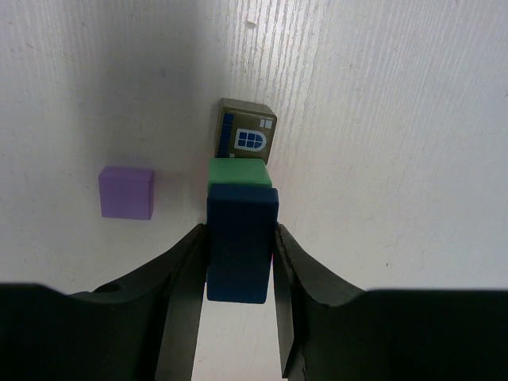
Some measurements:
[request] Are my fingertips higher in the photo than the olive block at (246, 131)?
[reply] no
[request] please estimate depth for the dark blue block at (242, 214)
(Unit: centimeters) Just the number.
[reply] 13.4
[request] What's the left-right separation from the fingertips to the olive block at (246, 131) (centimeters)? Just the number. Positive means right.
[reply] 0.2
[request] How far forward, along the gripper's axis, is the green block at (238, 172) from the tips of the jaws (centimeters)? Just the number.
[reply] 2.1
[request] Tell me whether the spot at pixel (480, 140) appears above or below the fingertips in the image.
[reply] above
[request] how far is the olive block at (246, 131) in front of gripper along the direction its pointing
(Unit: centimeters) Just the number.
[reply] 4.7
